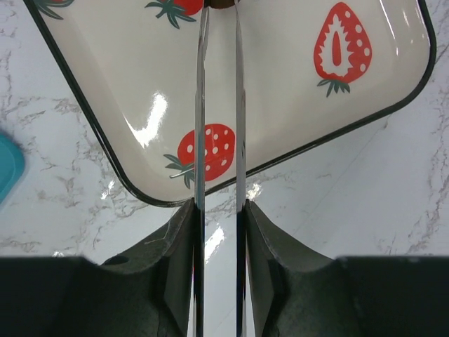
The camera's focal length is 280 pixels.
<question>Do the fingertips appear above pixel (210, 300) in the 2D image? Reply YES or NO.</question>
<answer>YES</answer>
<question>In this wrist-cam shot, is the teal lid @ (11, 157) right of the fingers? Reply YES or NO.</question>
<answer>NO</answer>
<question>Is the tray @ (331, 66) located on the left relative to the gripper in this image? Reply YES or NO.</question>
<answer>NO</answer>
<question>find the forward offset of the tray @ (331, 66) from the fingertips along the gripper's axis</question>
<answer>12 cm</answer>
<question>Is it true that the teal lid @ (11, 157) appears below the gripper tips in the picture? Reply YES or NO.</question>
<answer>NO</answer>
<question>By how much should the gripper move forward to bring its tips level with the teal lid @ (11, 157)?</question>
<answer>8 cm</answer>
